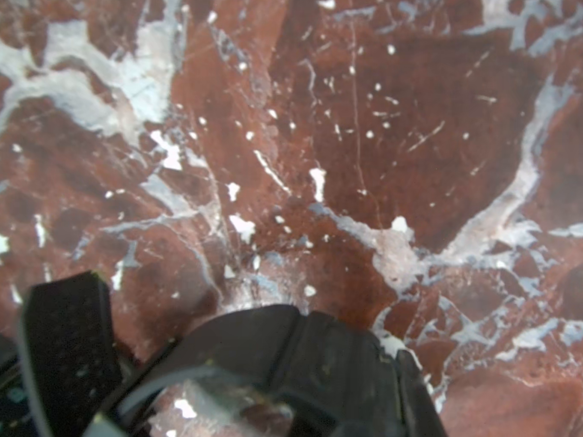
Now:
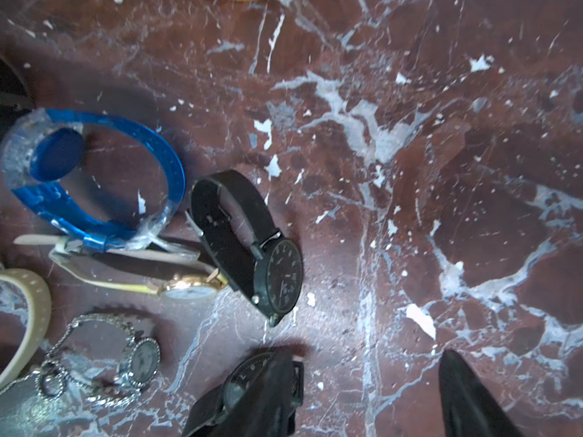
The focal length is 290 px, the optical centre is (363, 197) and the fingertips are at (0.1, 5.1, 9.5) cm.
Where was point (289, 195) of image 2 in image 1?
[45, 270]
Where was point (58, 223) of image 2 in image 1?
out of view
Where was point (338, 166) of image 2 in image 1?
[89, 174]
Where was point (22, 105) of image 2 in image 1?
out of view
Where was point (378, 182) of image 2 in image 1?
[172, 162]
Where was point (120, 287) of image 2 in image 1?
out of view
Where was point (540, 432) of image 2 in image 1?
out of view
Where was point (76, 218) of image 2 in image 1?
out of view
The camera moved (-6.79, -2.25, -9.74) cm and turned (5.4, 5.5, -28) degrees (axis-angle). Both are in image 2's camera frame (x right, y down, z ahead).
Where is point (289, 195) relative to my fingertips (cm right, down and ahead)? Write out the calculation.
Same point in image 1: (45, 270)
Lens distortion: small
Corrected for the turn = (45, 270) rotated by (-5.4, -5.5, 28) degrees = (-28, 122)
Parallax in x = -28 - 289 = -317 px
Pixels from centre = -28 - 363 = -391 px
Depth = (focal length * move right - pixels from centre * move ahead) / parallax = (290 * (-6.79) - (-391) * (-9.74)) / (-317) = (-1969.1 - 3808.34) / (-317) = -5777.44 / (-317) = 18.2 cm
Right of the camera = (x - centre x) * depth / focal length = (289 - 363) * 18.2 / 290 = -4.6 cm
Down from the camera = (y - centre y) * depth / focal length = (195 - 197) * 18.2 / 290 = -0.1 cm
Offset = (right, down, depth) - fingertips = (-4.6, -0.1, 18.2) - (0.1, 5.1, 9.5) = (-4.7, -5.2, 8.7) cm
Would the fingertips close on that exact spot? no
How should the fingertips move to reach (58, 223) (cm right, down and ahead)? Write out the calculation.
Same point in image 1: out of view, so can't triangulate
Estimated depth ~ 15.6 cm
Right of the camera = (x - centre x) * depth / focal length = (58 - 363) * 15.6 / 290 = -16.4 cm
Down from the camera = (y - centre y) * depth / focal length = (223 - 197) * 15.6 / 290 = 1.4 cm
Offset = (right, down, depth) - fingertips = (-16.4, 1.4, 15.6) - (0.1, 5.1, 9.5) = (-16.5, -3.7, 6.1) cm
Would the fingertips close on that exact spot? no
